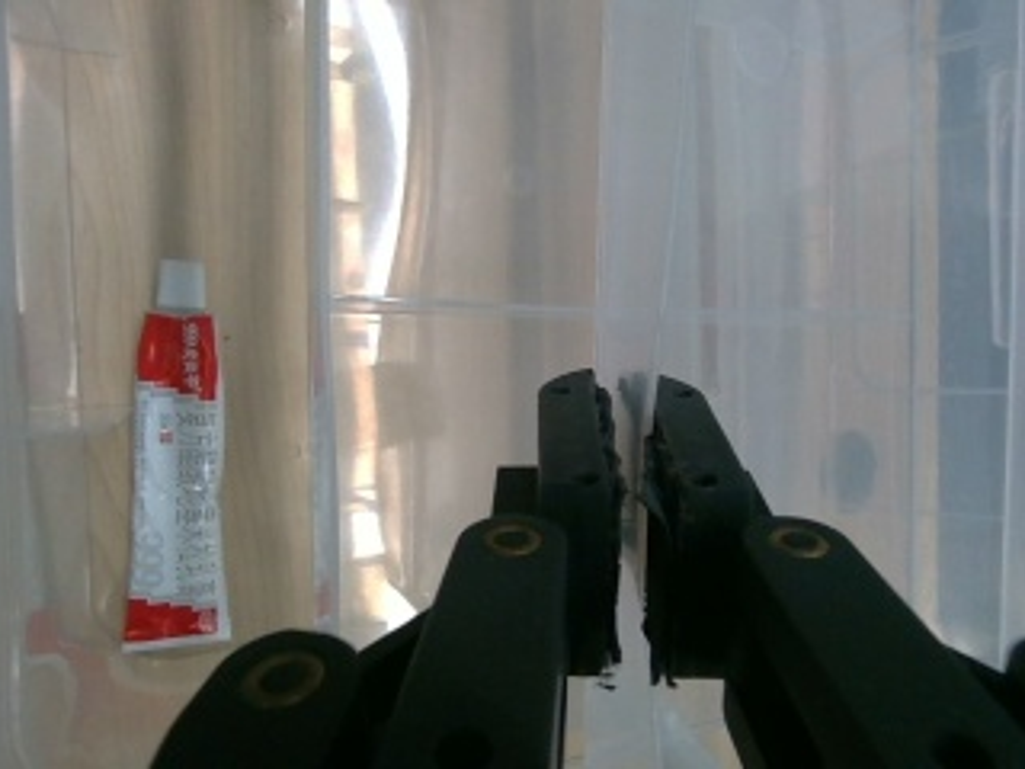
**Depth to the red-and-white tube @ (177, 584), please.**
Around 240 millimetres.

